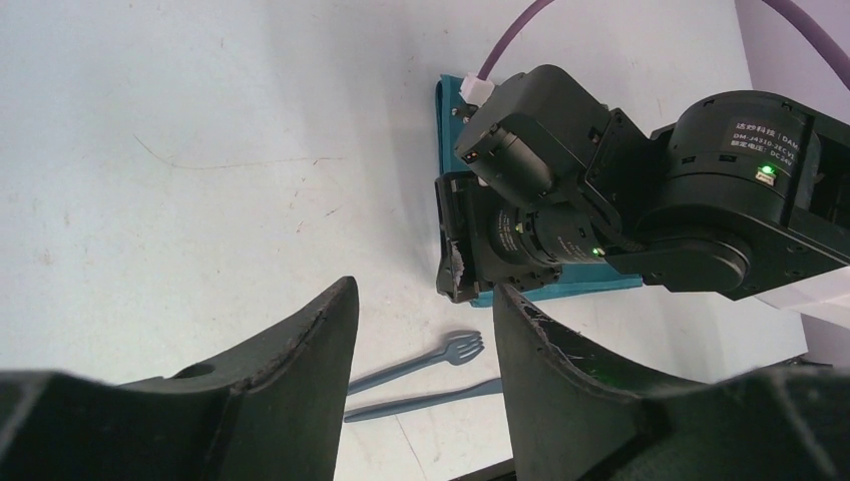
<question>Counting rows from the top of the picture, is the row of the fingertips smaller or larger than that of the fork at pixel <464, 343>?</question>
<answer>Smaller.</answer>
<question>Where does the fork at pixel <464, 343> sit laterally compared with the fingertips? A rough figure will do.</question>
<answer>4 centimeters right.</answer>
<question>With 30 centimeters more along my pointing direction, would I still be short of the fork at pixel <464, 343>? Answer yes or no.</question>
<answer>No.</answer>
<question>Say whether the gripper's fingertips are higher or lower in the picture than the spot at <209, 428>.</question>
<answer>Higher.</answer>
